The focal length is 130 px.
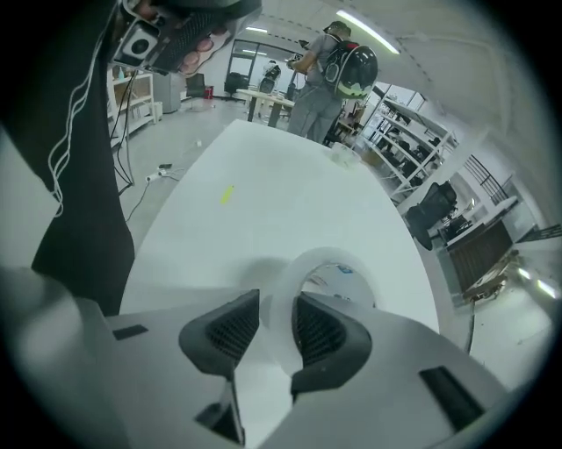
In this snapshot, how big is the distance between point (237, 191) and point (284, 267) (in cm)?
12.9

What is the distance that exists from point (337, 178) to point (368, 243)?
0.18 m

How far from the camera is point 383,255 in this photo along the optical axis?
0.21 meters

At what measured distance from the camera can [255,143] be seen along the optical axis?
0.29 meters

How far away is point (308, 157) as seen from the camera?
1.053 ft

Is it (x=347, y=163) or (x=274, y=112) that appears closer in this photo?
(x=347, y=163)

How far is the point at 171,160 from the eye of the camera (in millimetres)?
1211

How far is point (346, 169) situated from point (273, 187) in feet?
0.88

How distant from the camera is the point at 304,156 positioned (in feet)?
1.04

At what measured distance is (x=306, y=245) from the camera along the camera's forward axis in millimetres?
175

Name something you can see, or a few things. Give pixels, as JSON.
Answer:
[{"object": "roll", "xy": [306, 259]}]

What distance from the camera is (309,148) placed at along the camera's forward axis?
0.36 m

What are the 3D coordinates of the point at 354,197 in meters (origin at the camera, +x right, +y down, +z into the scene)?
(0.172, -0.062, 0.281)

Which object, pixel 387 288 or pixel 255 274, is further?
pixel 387 288

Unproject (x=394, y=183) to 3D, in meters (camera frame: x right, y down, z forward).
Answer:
(2.898, -1.037, 2.663)

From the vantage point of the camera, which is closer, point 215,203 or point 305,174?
point 215,203

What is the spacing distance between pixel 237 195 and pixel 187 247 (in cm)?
10.0

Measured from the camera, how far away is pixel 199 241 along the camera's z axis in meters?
0.14
